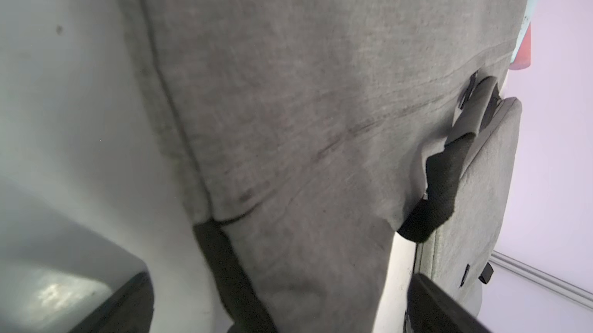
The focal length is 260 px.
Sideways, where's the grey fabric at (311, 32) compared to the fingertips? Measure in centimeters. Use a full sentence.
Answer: The lateral shift required before the jaws line up with the grey fabric at (311, 32) is 0.8 centimetres to the right.
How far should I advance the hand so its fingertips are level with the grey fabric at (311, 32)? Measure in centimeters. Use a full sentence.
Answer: The approach-axis offset between the TCP and the grey fabric at (311, 32) is 2.6 centimetres.
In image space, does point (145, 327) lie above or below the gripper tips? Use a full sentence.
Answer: In the photo, point (145, 327) is below the gripper tips.
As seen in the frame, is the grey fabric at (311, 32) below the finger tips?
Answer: No.
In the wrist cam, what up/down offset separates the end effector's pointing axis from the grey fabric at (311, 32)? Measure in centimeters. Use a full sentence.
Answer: According to the wrist camera, the grey fabric at (311, 32) sits relative to the claw's center line at 8.0 centimetres up.
